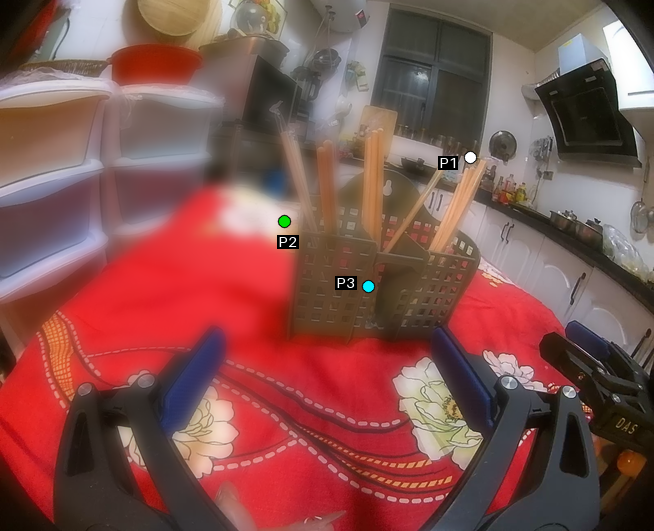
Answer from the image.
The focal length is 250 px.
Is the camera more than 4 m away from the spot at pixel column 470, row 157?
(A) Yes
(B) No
B
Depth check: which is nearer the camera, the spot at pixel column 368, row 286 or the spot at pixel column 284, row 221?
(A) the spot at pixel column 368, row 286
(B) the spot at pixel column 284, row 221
A
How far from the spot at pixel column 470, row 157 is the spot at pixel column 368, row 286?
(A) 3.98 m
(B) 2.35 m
B
